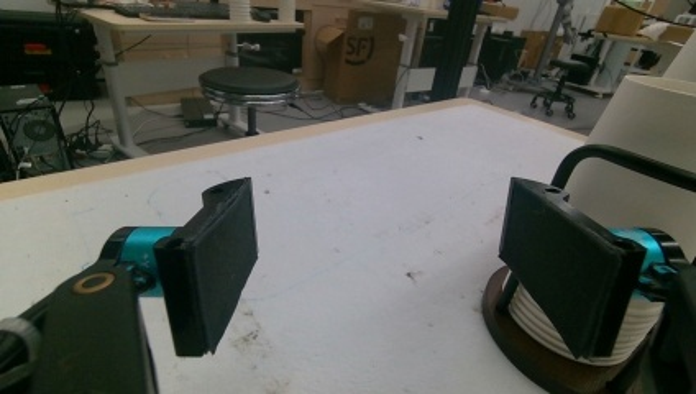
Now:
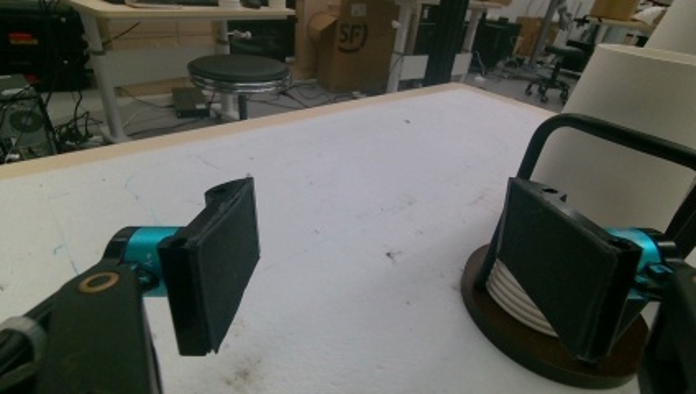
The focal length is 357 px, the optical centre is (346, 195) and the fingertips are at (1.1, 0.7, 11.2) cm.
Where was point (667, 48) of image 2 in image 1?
[687, 77]
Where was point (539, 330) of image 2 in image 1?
[563, 355]
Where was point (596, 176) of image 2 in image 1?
[624, 206]
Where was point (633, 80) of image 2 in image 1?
[658, 113]
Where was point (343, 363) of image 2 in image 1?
[370, 386]
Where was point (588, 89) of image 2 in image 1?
[615, 121]
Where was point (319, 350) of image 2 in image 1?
[345, 373]
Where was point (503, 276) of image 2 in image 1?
[525, 299]
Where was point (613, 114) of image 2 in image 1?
[638, 145]
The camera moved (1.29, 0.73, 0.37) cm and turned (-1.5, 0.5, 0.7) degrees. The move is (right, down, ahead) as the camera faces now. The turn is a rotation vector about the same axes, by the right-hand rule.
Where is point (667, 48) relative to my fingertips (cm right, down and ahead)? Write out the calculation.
Match in image 1: (687, 77)
Lens distortion: small
Corrected for the turn = (687, 77) rotated by (1.5, -0.5, -0.7) degrees = (683, 63)
Parallax in x = 683 - 667 = 16 px
Pixels from centre = 683 - 346 = 337 px
Depth = (focal length * move right - pixels from centre * move ahead) / parallax = (357 * 1.29 - 337 * 0.37) / 16 = (460.53 - 124.69) / 16 = 335.84 / 16 = 21.0 cm
Right of the camera ~ 19.1 cm
Down from the camera ~ -8.7 cm
Offset = (right, down, depth) - fingertips = (19.1, -8.7, 21.0) - (1.1, 0.7, 11.2) = (18.0, -9.4, 9.8) cm
Would closing now pinch that exact spot? no
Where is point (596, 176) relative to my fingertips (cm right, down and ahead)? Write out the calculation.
Match in image 1: (624, 206)
Lens distortion: small
Corrected for the turn = (624, 206) rotated by (1.5, -0.5, -0.7) degrees = (619, 193)
Parallax in x = 619 - 596 = 23 px
Pixels from centre = 619 - 346 = 273 px
Depth = (focal length * move right - pixels from centre * move ahead) / parallax = (357 * 1.29 - 273 * 0.37) / 23 = (460.53 - 101.01) / 23 = 359.52 / 23 = 15.6 cm
Right of the camera = (x - centre x) * depth / focal length = (596 - 346) * 15.6 / 357 = 10.9 cm
Down from the camera = (y - centre y) * depth / focal length = (176 - 195) * 15.6 / 357 = -0.8 cm
Offset = (right, down, depth) - fingertips = (10.9, -0.8, 15.6) - (1.1, 0.7, 11.2) = (9.8, -1.5, 4.4) cm
Would closing now pinch that exact spot? no
